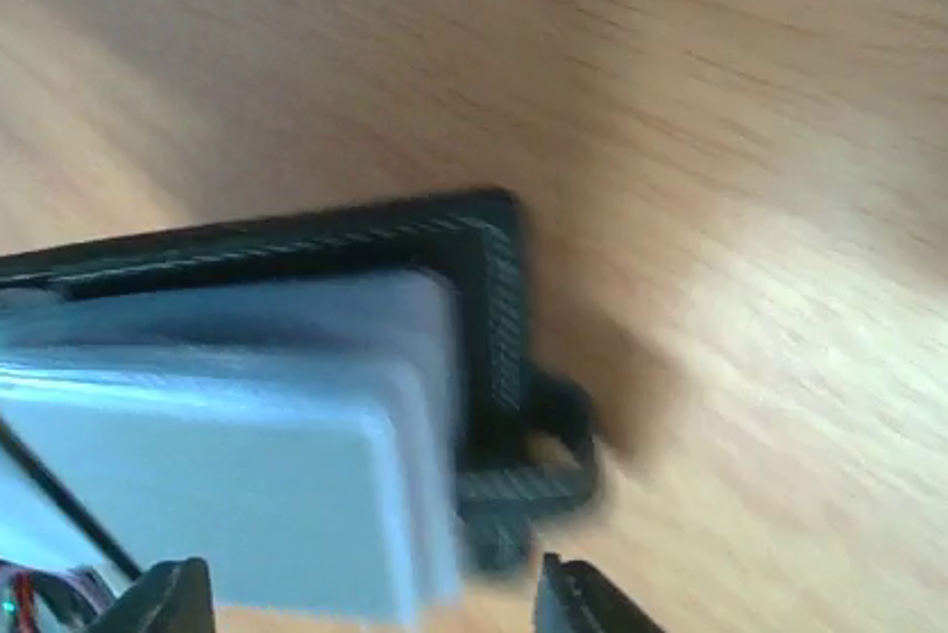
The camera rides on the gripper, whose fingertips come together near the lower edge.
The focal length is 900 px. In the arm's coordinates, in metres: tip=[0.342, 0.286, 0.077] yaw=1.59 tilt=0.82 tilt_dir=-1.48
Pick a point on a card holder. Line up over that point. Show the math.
Card holder: pixel (461, 239)
Where the gripper would land: (680, 380)
Offset right in the image ≈ -0.017 m
Offset up in the image ≈ 0.027 m
Image right, in the arm's axes = (cos(yaw), sin(yaw)) = (cos(1.59), sin(1.59)) = (-0.019, 1.000)
Image up, in the arm's axes = (-sin(yaw), cos(yaw)) = (-1.000, -0.019)
Move = offset right × image right + offset up × image up = -0.017 × (-0.019, 1.000) + 0.027 × (-1.000, -0.019) = (-0.027, -0.018) m
Goal = tip + move = (0.342, 0.286) + (-0.027, -0.018) = (0.315, 0.268) m
Length of the move = √((-0.027)² + (-0.018)²) = 0.032 m
Lined up already (within 0.02 m)? 0.032 ≥ 0.02, so no
